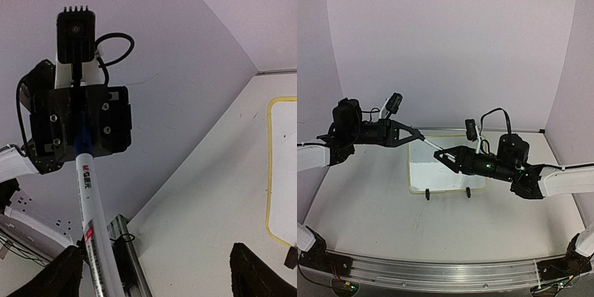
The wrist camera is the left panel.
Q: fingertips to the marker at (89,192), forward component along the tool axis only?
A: 15 mm.
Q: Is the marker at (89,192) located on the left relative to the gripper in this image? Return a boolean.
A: True
